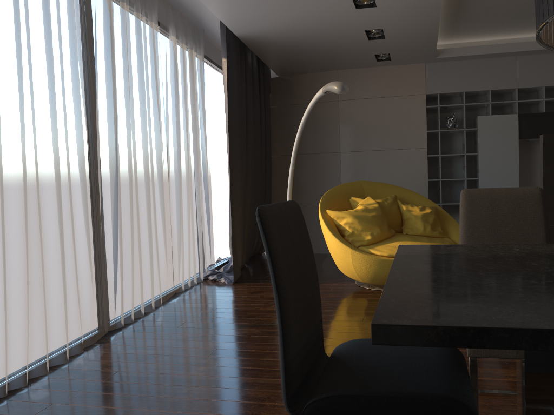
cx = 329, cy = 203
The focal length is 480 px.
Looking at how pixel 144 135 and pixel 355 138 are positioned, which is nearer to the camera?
pixel 144 135

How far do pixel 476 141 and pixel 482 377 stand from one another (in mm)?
4422

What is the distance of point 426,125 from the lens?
6218mm

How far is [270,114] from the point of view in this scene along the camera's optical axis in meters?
6.58

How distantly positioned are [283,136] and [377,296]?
332 cm

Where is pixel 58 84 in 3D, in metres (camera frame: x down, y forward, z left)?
(-0.70, 2.82, 1.61)

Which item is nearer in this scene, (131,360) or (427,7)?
(131,360)

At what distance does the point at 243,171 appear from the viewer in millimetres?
5448

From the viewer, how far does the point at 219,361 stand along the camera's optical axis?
2745 millimetres

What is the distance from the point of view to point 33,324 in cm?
257

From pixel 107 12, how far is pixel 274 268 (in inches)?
114

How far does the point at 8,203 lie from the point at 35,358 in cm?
85

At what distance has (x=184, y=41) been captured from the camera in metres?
4.72

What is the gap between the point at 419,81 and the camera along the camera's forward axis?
20.4 ft

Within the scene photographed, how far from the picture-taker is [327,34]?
4836mm

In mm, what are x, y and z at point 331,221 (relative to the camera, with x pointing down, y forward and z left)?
(178, 4434, -19)

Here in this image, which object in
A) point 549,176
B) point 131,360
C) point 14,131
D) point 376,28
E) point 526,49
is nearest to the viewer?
point 14,131

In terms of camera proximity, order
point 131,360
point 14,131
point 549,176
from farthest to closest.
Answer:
point 549,176 → point 131,360 → point 14,131

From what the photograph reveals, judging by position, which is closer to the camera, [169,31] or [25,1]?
[25,1]

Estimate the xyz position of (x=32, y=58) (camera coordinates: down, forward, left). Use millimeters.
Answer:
(-809, 2656, 1658)

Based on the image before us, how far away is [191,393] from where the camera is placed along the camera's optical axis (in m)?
2.34

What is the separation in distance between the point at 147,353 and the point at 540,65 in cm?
547

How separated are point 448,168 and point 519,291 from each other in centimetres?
563
